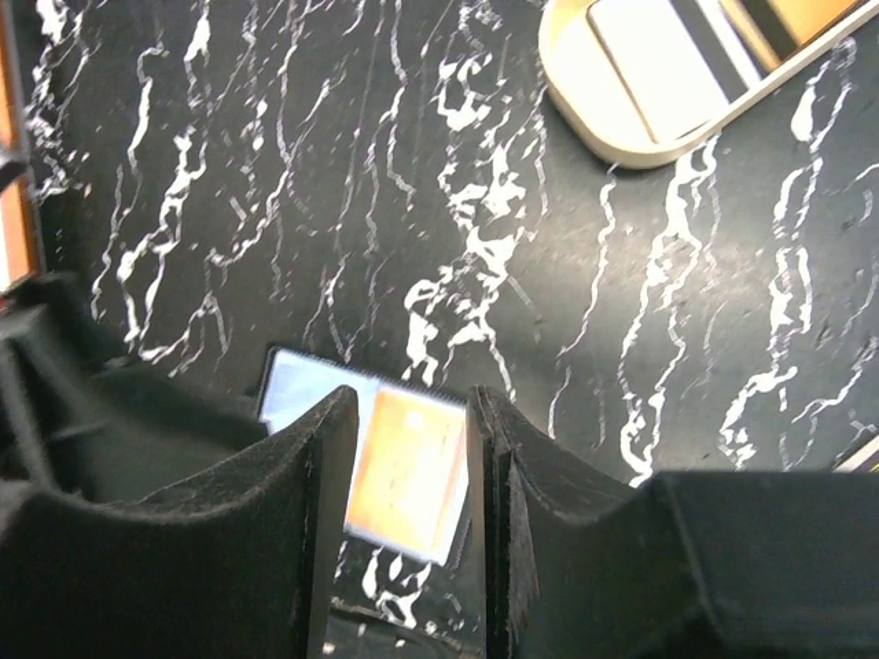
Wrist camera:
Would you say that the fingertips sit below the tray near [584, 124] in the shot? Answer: yes
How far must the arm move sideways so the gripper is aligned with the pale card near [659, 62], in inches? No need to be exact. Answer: right 5 inches
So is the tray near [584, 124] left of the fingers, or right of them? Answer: right
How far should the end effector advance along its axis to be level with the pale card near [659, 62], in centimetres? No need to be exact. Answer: 21 centimetres
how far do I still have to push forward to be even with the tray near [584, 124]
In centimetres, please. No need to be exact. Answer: 18 centimetres
